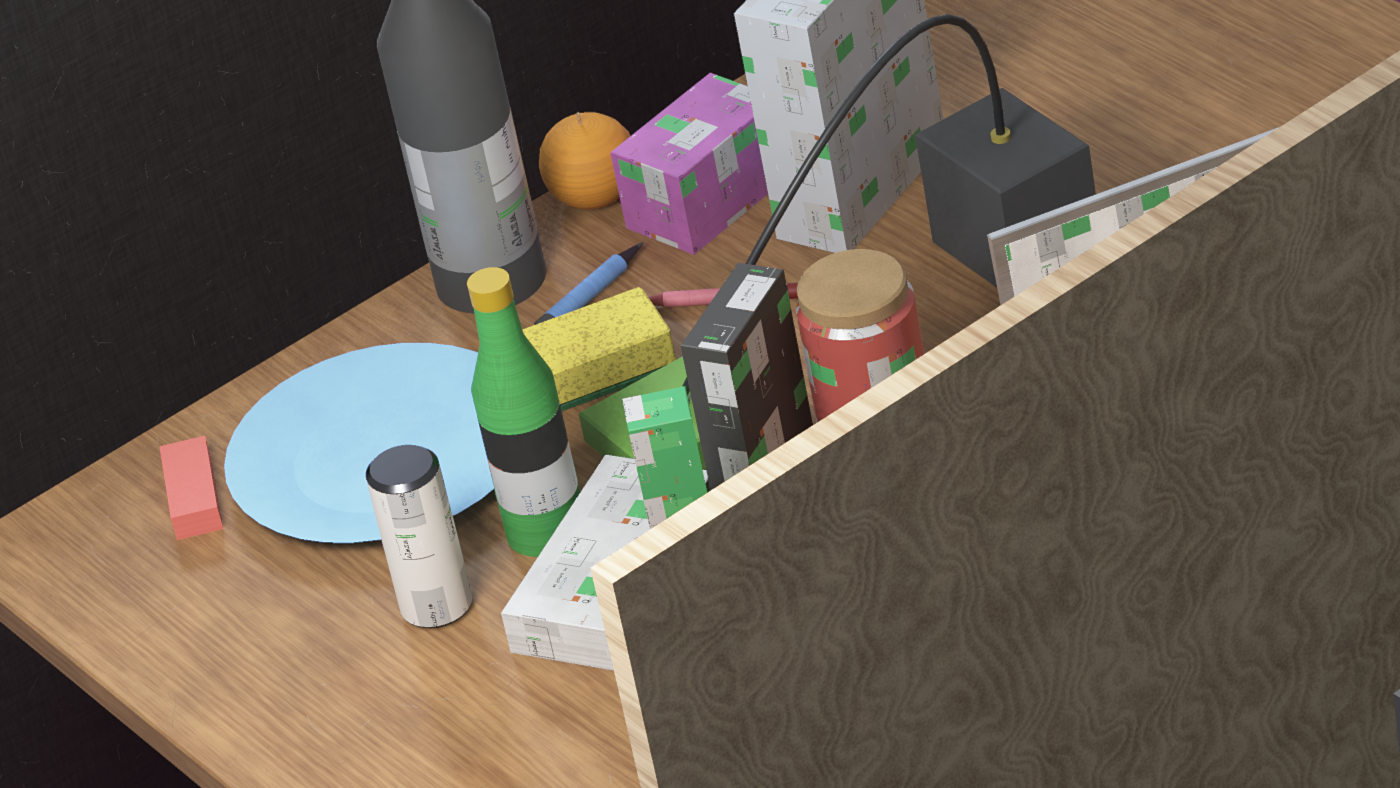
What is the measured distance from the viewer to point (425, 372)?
3870 mm

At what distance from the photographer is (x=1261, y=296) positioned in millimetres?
3061

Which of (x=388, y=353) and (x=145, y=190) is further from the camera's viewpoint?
(x=145, y=190)

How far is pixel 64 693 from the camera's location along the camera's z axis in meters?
4.366

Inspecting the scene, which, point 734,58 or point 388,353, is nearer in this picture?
point 388,353

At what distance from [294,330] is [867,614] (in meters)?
1.489

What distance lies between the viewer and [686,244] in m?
3.950

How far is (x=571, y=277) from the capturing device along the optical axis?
12.974 feet

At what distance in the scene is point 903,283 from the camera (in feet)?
11.907

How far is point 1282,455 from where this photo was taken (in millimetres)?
3138

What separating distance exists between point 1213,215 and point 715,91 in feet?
3.406

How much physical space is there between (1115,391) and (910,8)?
0.955m

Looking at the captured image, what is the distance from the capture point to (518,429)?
3619 mm

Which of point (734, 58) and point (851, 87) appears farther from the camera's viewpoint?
point (734, 58)

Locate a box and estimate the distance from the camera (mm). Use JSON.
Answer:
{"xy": [692, 166], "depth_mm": 3915}

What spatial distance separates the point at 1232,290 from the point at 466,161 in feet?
3.129

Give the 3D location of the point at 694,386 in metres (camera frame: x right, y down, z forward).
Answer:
(-0.004, -0.005, 3.600)

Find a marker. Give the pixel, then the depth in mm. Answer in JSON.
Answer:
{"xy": [592, 284], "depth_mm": 3919}

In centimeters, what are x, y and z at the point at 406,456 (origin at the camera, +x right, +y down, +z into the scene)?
(-20.7, 4.4, 359.1)
